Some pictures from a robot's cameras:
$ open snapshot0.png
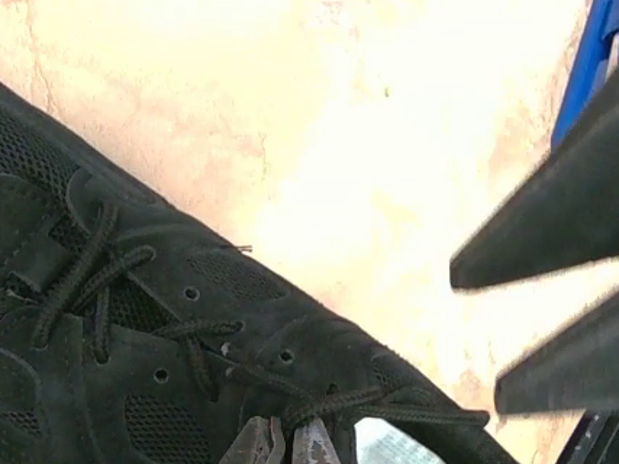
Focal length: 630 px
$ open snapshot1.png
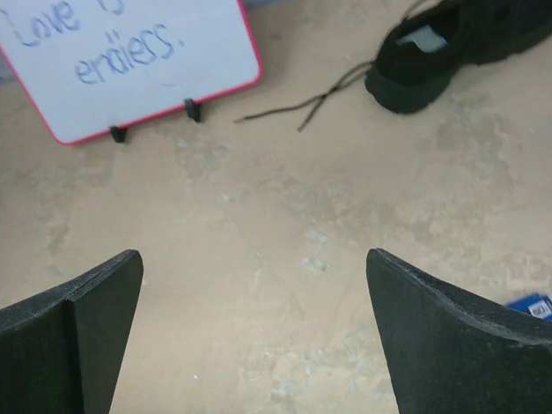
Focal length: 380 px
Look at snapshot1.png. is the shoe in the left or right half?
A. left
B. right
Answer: B
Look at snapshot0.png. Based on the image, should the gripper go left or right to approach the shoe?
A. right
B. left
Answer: B
